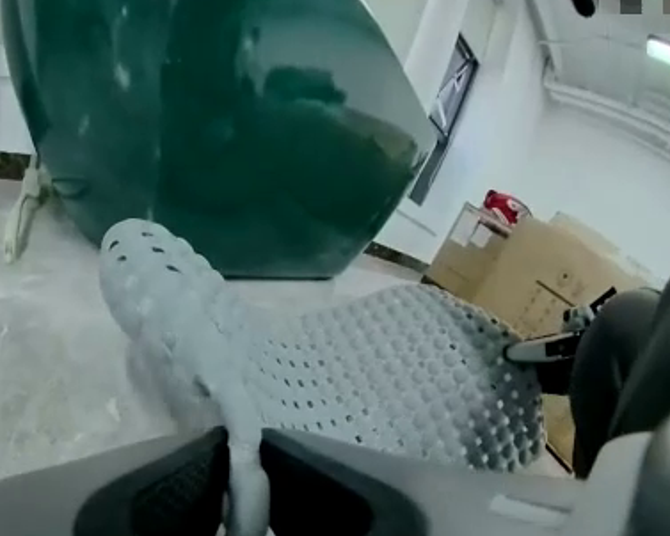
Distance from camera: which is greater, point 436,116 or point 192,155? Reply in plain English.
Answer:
Point 436,116, by depth.
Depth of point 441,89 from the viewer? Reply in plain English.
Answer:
2.15 meters, roughly.
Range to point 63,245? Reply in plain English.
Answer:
It's 0.33 meters away.
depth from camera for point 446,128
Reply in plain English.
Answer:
2.24 meters, roughly.
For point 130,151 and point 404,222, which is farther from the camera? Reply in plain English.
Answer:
Point 404,222 is more distant.
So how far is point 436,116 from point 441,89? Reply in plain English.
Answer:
roughly 0.25 meters
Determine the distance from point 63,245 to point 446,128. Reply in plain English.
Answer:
Looks like 2.65 meters.
